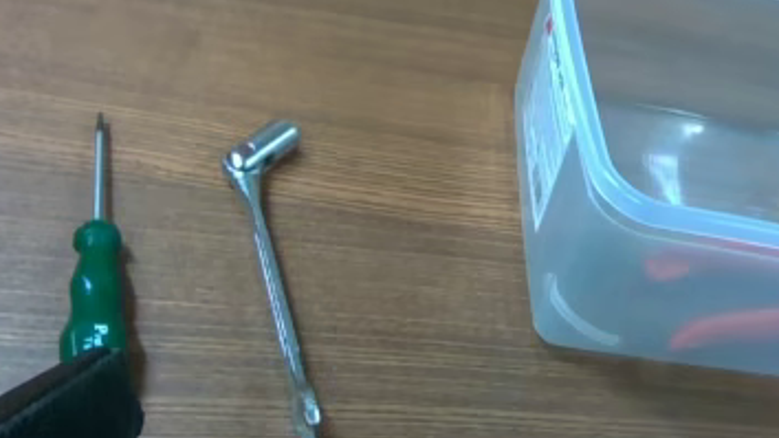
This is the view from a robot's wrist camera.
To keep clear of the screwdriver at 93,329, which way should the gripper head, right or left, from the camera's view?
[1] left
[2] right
[2]

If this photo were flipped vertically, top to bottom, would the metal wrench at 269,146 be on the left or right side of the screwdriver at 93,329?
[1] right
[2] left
[1]

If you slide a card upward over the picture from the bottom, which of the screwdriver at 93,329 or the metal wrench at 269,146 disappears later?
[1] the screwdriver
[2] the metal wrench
[2]

